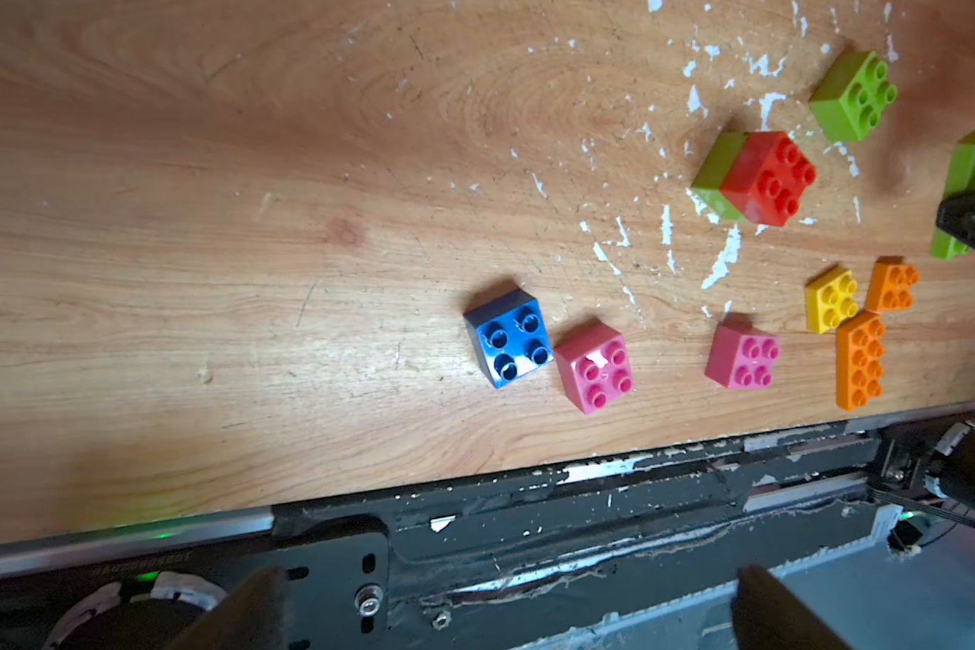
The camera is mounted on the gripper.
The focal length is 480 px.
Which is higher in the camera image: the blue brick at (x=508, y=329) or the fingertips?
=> the blue brick at (x=508, y=329)
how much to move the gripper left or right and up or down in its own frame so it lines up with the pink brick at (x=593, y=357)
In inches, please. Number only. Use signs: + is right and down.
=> [1.7, 1.4]
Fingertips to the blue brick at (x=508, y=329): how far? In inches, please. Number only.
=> 5.2
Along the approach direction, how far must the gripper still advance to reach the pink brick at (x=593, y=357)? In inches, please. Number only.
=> 5.7
